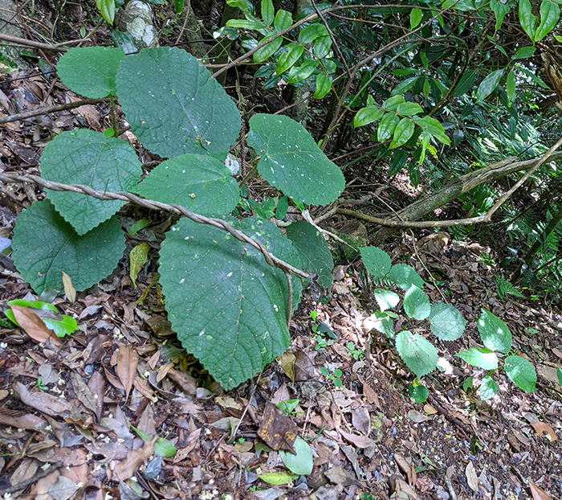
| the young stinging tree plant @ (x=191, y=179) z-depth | 77.6 centimetres. |
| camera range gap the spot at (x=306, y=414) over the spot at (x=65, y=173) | 11.2 centimetres. |
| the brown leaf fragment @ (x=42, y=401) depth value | 65.0 centimetres. |
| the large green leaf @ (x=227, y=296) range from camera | 74.2 centimetres. |
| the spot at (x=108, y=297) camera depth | 81.3 centimetres. |
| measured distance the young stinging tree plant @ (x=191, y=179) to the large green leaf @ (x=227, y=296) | 19.3 centimetres. |
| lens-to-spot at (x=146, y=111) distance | 81.7 centimetres. |
